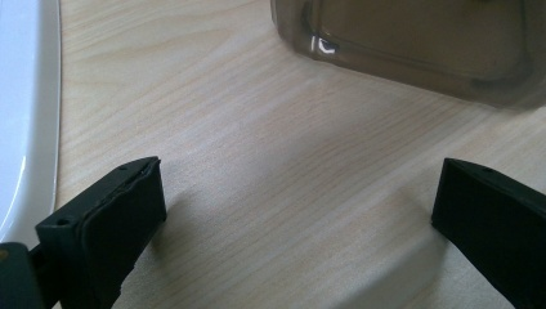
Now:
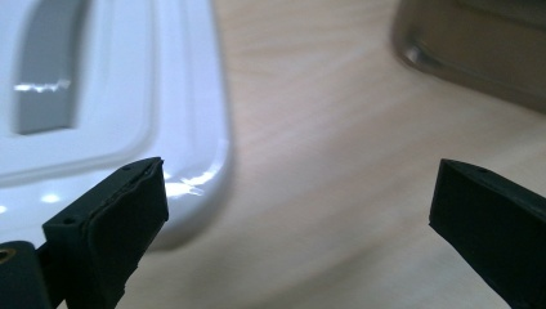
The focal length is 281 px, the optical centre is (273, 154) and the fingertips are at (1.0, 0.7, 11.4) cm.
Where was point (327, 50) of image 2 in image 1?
[201, 44]
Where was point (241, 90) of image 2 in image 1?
[80, 109]
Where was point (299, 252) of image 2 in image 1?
out of view
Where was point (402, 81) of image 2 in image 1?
[293, 74]
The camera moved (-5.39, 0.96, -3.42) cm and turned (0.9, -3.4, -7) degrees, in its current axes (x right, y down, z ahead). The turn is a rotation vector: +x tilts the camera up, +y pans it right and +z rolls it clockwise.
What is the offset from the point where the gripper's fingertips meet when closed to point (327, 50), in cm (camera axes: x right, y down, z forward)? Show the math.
Same point in image 1: (201, 44)
Lens distortion: small
Without the rotation = (201, 44) rotated by (-0.9, 3.4, 7) degrees = (232, 44)
Parallax in x = 232 - 327 = -95 px
Pixels from centre = 232 - 273 = -41 px
Depth = (focal length × move right - pixels from centre × move ahead) / parallax = (281 × (-5.39) - (-41) × (-3.42)) / (-95) = (-1514.59 - 140.22) / (-95) = -1654.81 / (-95) = 17.4 cm
Right of the camera = (x - centre x) × depth / focal length = (327 - 273) × 17.4 / 281 = 3.3 cm
Down from the camera = (y - centre y) × depth / focal length = (50 - 154) × 17.4 / 281 = -6.4 cm
From the fingertips = (right, down, depth) - fingertips = (3.3, -6.4, 17.4) - (1.0, 0.7, 11.4) = (2.3, -7.1, 6.0) cm
Between the fingers? no
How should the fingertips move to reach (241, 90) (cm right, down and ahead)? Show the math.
Same point in image 1: (80, 109)
Lens distortion: small
Without the rotation = (80, 109) rotated by (-0.9, 3.4, 7) degrees = (110, 94)
Parallax in x = 110 - 241 = -131 px
Pixels from centre = 110 - 273 = -163 px
Depth = (focal length × move right - pixels from centre × move ahead) / parallax = (281 × (-5.39) - (-163) × (-3.42)) / (-131) = (-1514.59 - 557.46) / (-131) = -2072.05 / (-131) = 15.8 cm
Right of the camera = (x - centre x) × depth / focal length = (241 - 273) × 15.8 / 281 = -1.8 cm
Down from the camera = (y - centre y) × depth / focal length = (90 - 154) × 15.8 / 281 = -3.6 cm
From the fingertips = (right, down, depth) - fingertips = (-1.8, -3.6, 15.8) - (1.0, 0.7, 11.4) = (-2.8, -4.3, 4.4) cm
Between the fingers? no
